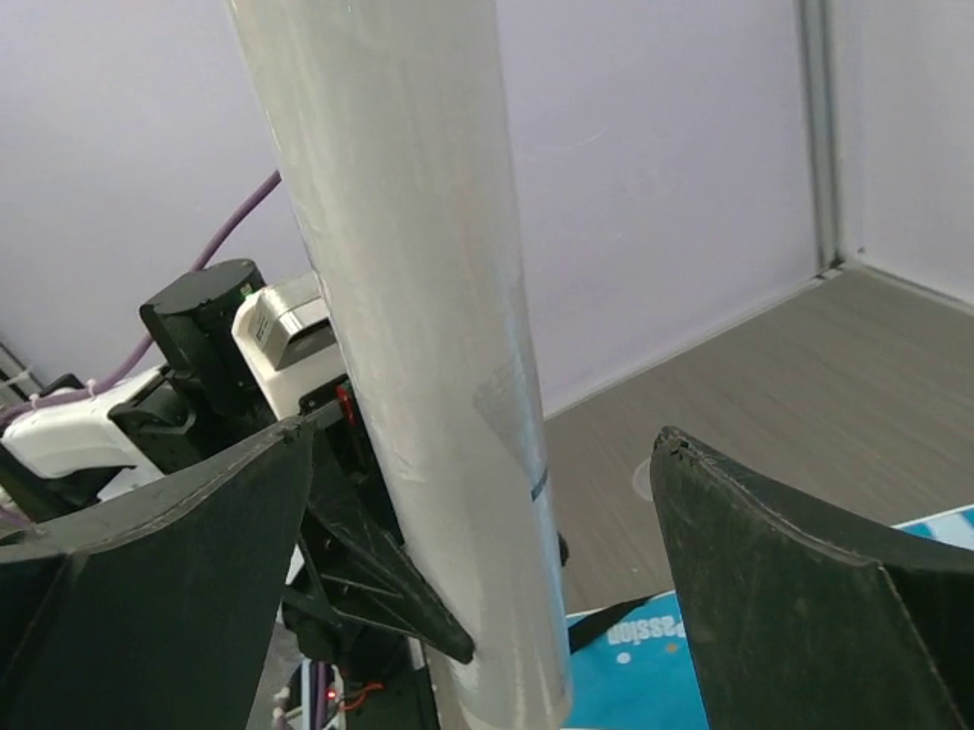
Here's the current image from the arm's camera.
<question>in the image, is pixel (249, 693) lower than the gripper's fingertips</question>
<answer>Yes.</answer>
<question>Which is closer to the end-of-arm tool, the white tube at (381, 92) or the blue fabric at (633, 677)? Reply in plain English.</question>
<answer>Should be the white tube.</answer>
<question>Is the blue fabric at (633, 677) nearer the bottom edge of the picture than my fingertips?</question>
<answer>Yes.</answer>
